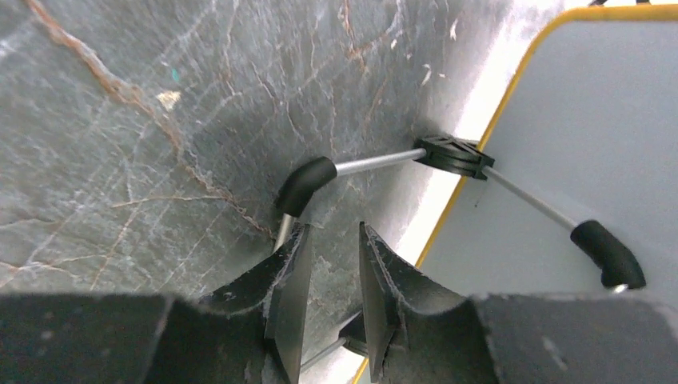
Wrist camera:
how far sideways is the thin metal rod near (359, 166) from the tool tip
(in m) 0.012 meters right
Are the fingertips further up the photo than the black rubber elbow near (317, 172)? no
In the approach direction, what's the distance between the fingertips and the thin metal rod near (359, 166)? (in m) 0.028 meters
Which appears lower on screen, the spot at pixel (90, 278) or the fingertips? the spot at pixel (90, 278)
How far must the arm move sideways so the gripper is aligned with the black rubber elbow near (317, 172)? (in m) 0.006 meters left
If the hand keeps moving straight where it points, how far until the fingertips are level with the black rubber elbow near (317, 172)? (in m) 0.007 meters
